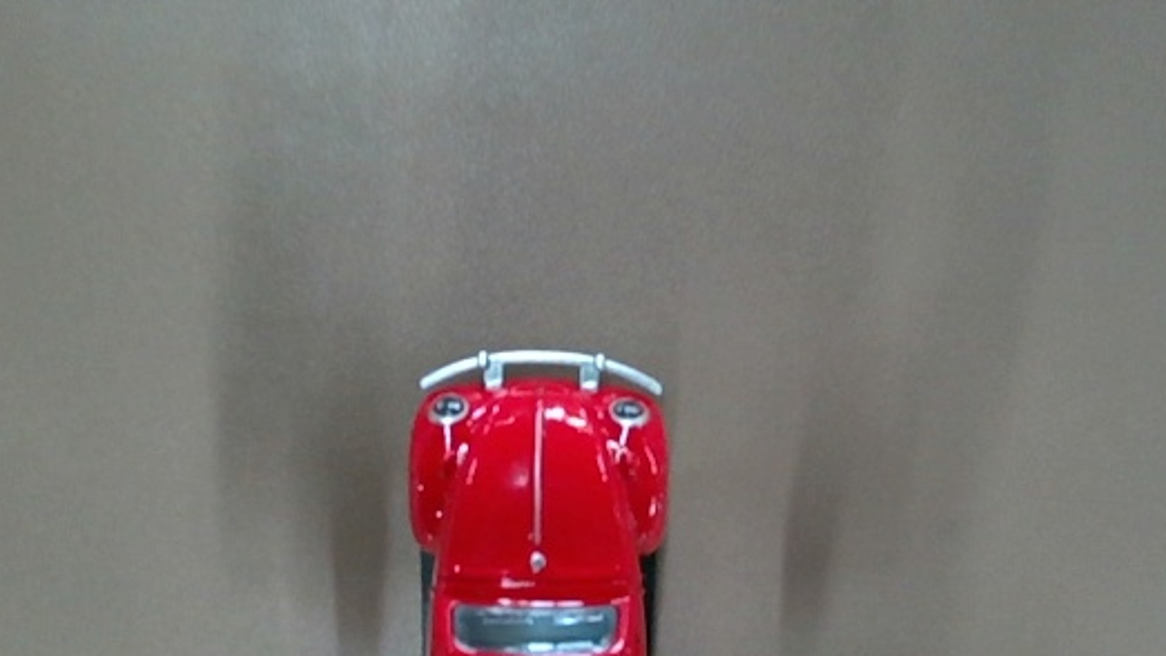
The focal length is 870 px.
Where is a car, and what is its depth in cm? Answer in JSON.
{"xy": [536, 462], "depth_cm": 14.7}
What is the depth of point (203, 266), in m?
0.159
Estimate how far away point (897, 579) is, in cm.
17.7
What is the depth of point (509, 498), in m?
0.146
